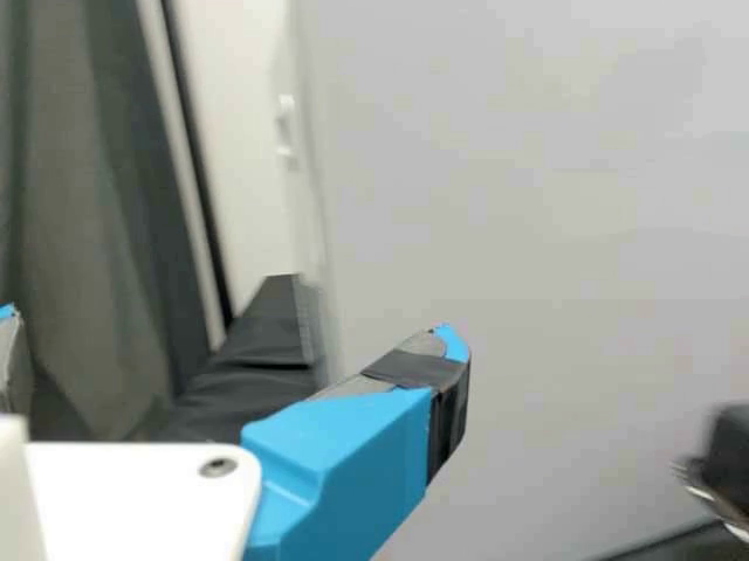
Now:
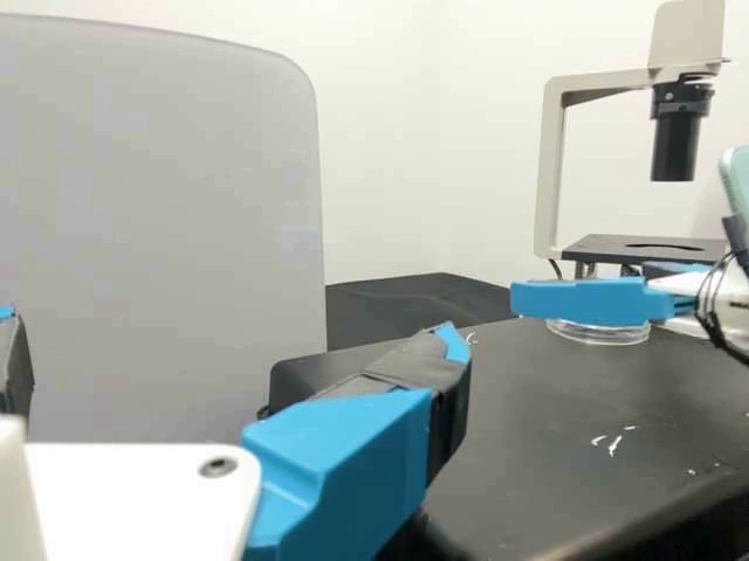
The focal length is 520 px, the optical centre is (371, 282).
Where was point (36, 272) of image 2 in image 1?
[430, 274]
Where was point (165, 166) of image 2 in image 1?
[601, 114]
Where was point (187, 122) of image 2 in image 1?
[644, 38]
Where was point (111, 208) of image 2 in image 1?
[524, 183]
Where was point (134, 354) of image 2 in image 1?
[527, 382]
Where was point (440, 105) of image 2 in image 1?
out of view
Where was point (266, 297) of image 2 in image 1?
[706, 308]
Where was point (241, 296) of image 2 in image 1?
[672, 306]
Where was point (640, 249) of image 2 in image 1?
out of view
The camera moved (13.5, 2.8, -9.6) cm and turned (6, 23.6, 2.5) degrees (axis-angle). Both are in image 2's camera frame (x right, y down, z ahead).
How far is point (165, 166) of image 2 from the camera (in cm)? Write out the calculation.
Match in image 1: (601, 114)
Lens distortion: small
With the camera's turn undone = (601, 114) rotated by (-6, -23.6, -2.5) degrees = (365, 180)
Shift in x = 365 - 165 = 200 px
Pixels from centre = 365 - 371 = -6 px
Depth = (focal length * move right - pixels from centre * move ahead) / shift = (520 * 13.5 - (-6) * (-9.6)) / 200 = (7020 - 57.6) / 200 = 6962.4 / 200 = 34.8 cm
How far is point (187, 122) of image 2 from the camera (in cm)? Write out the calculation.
Match in image 1: (644, 38)
Lens distortion: small
With the camera's turn undone = (644, 38) rotated by (-6, -23.6, -2.5) degrees = (395, 118)
Shift in x = 395 - 187 = 208 px
Pixels from centre = 395 - 371 = 24 px
Depth = (focal length * move right - pixels from centre * move ahead) / shift = (520 * 13.5 - 24 * (-9.6)) / 208 = (7020 - (-230.4)) / 208 = 7250.4 / 208 = 34.9 cm
